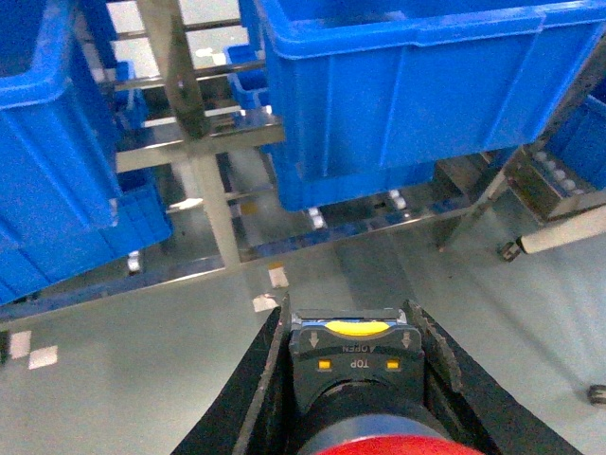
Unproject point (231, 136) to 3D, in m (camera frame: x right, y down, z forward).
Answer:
(-0.108, -0.134, 0.516)

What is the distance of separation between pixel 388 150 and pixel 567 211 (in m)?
0.73

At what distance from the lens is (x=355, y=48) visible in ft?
1.04

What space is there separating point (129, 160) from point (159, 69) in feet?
0.46

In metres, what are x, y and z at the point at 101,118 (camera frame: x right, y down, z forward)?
(-0.238, -0.132, 0.429)

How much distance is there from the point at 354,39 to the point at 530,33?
6.83 inches

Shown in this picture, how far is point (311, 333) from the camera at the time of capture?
0.09 m

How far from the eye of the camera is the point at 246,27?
66.0 cm

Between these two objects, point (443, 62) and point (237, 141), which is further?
point (237, 141)

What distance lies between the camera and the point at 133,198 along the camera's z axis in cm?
77.5

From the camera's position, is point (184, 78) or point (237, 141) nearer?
point (184, 78)

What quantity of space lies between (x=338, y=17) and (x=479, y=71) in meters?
0.46

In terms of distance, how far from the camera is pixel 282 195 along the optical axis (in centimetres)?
93.2

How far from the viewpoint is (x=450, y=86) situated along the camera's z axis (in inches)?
14.85

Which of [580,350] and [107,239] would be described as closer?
[107,239]

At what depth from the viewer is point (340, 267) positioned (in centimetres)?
116.4

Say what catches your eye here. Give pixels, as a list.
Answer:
- red button (390,446)

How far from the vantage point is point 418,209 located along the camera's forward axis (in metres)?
0.97
